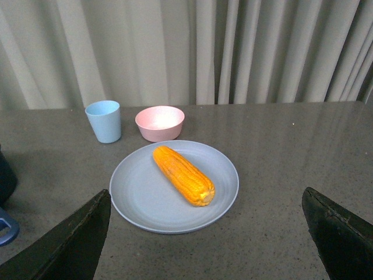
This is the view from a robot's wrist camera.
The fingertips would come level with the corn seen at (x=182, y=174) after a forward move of twenty-four centimetres.
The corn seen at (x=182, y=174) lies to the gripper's left.
